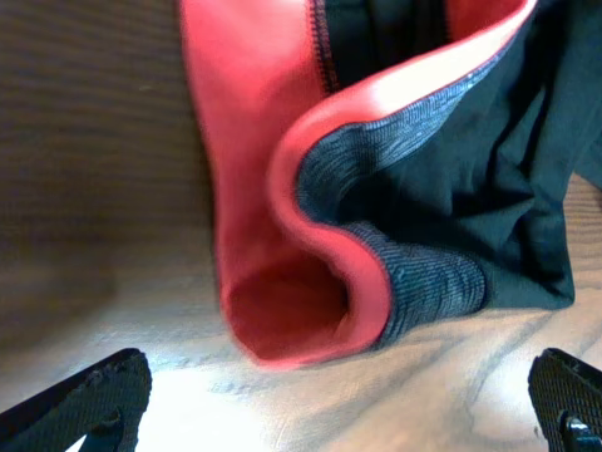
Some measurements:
[request] Check whether the distance from the camera to the spot at x=374, y=425 exceeds 9 centimetres. Reply YES or NO.
[reply] YES
[request] Kindly provide the distance between the spot at x=595, y=116 and the spot at x=95, y=75. No need to be exact. Reply in plain English.
[reply] Taking depth into account, the spot at x=595, y=116 and the spot at x=95, y=75 are 21 centimetres apart.
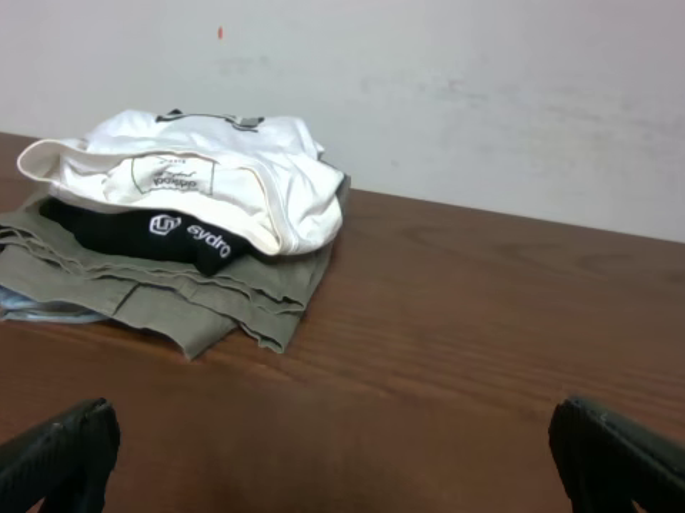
[request] Check whether the distance from the camera to the spot at x=615, y=362 exceeds 60 centimetres. Reply YES or NO.
[reply] NO
[request] Kindly provide the distance between the spot at x=44, y=489 and the spot at x=87, y=30. No need to be exact. Reply in plain English.
[reply] Taking depth into account, the spot at x=44, y=489 and the spot at x=87, y=30 are 62 centimetres apart.
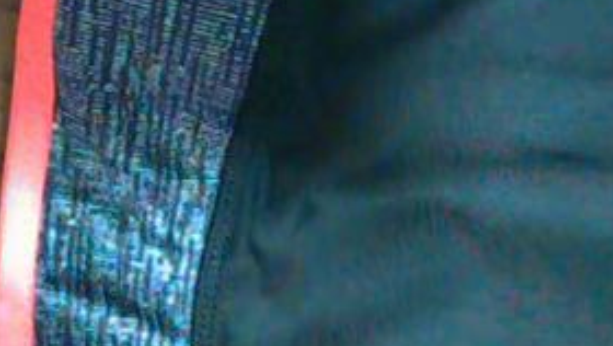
[request] Check whether the distance from the camera to the spot at x=353, y=255 exceeds 7 centimetres. Reply YES or NO.
[reply] YES
[request] Kindly provide the distance between the spot at x=31, y=318 and the spot at x=430, y=14. No need to be exact. Reply in plain English.
[reply] Taking depth into account, the spot at x=31, y=318 and the spot at x=430, y=14 are 12 centimetres apart.
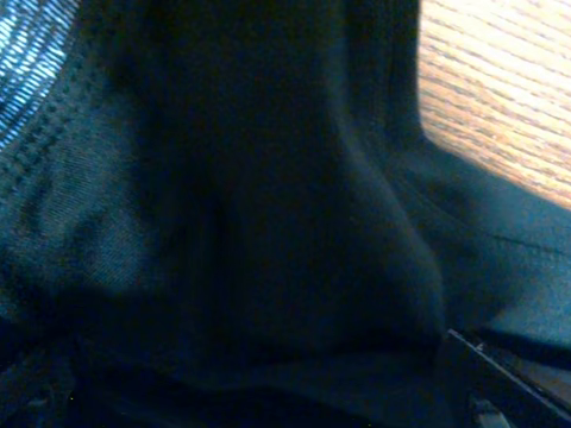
[request] Check whether the distance from the camera to the spot at x=553, y=117 exceeds 28 centimetres. Reply YES or NO.
[reply] NO
[request] Kindly provide the distance between the spot at x=513, y=96 and the spot at x=296, y=363. No need to be exact. Reply in plain English.
[reply] Taking depth into account, the spot at x=513, y=96 and the spot at x=296, y=363 are 13 centimetres apart.
